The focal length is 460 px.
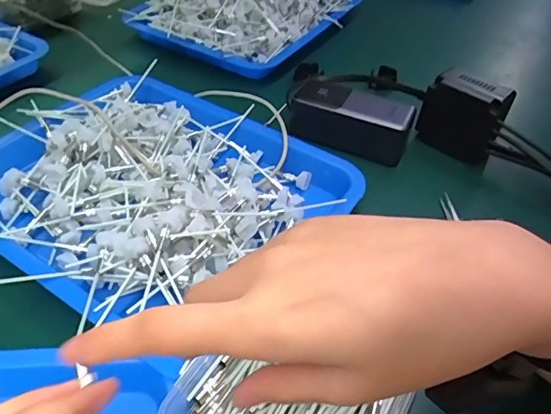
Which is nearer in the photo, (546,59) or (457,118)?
(457,118)

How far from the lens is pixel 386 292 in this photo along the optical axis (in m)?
0.152

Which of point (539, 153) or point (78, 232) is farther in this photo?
point (539, 153)

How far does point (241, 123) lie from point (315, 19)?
0.292m

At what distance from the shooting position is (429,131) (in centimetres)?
52.5

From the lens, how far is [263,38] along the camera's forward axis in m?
0.626

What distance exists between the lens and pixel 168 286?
33.0 cm

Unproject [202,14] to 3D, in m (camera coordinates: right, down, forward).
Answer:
(-0.101, -0.265, 0.632)

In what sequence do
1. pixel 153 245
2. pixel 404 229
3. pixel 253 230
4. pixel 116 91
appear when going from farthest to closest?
1. pixel 116 91
2. pixel 253 230
3. pixel 153 245
4. pixel 404 229

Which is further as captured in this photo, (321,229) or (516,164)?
(516,164)

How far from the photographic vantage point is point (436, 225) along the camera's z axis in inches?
6.78

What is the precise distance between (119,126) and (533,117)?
1.635 ft

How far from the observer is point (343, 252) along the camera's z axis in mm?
167

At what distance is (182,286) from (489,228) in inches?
8.80

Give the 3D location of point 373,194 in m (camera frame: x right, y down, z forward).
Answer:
(0.102, -0.013, 0.478)

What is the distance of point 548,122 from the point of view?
57.4cm

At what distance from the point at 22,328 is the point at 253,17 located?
0.493 meters

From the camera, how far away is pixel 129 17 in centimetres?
66.2

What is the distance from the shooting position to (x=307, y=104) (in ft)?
1.622

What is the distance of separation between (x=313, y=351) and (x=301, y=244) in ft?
0.129

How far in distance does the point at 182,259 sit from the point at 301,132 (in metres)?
0.243

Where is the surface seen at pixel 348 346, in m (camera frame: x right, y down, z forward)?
(0.024, 0.046, 0.151)

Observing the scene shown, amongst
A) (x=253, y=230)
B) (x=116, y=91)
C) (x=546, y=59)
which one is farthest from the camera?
(x=546, y=59)
